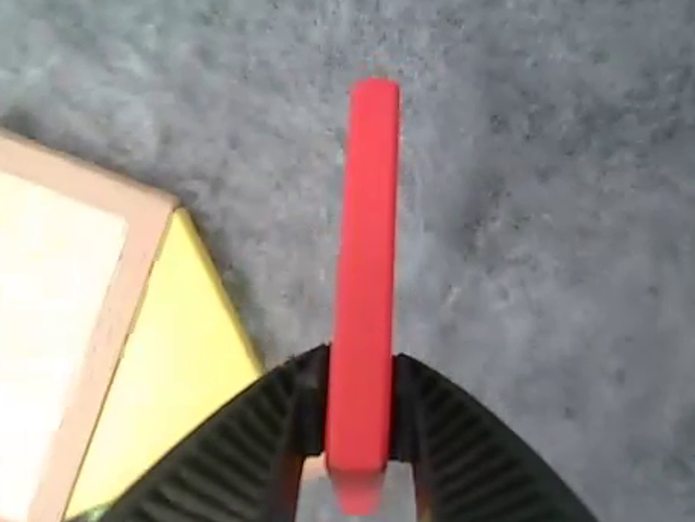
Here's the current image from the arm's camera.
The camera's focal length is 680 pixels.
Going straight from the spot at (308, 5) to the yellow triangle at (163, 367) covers 106 mm.
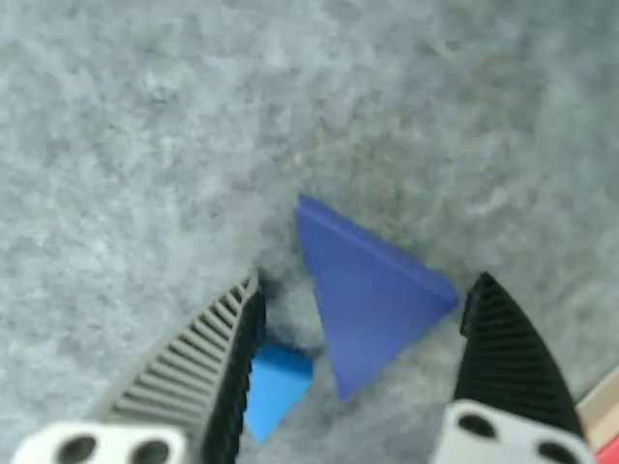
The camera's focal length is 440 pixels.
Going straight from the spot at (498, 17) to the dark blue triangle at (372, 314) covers 67 mm.
